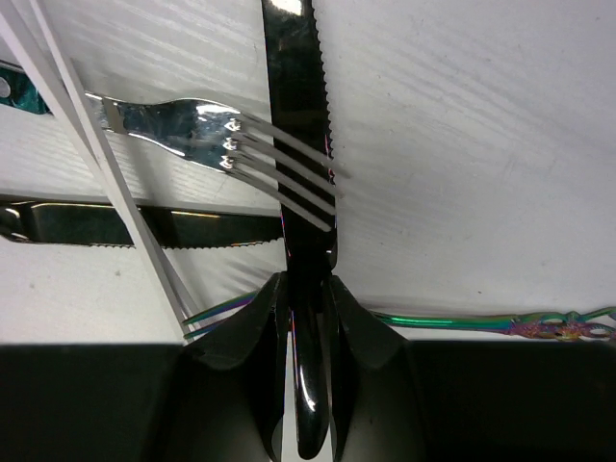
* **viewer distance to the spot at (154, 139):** 13.2 cm.
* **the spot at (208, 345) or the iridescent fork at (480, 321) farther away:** The iridescent fork at (480, 321).
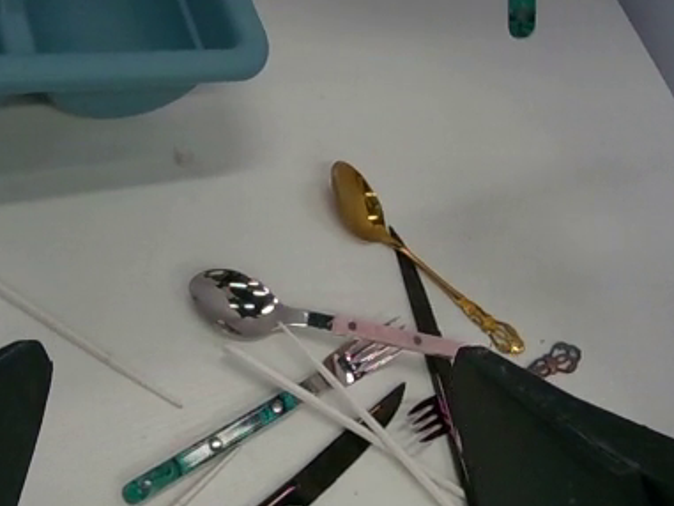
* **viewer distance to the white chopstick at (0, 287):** 36.9 cm.
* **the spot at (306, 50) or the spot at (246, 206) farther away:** The spot at (306, 50).
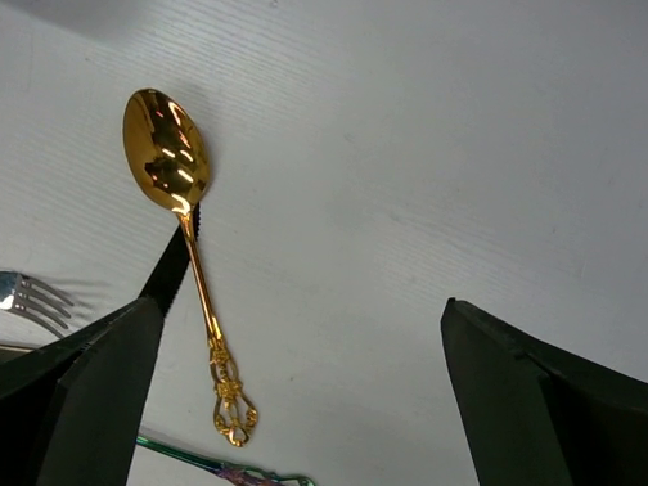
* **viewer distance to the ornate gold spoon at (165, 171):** 26.3 cm.
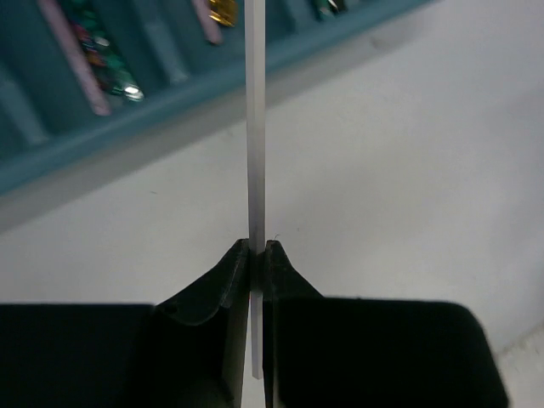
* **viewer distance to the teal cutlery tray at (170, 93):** 23.8 cm.
